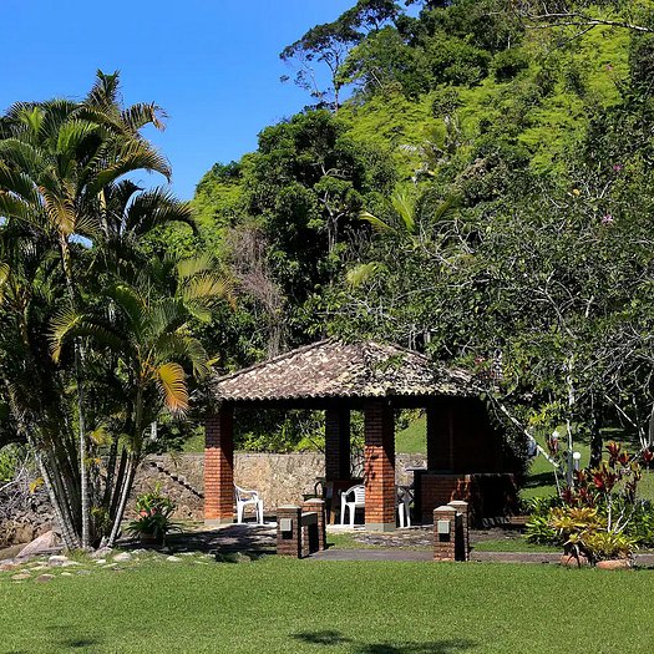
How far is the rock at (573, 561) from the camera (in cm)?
1297.3
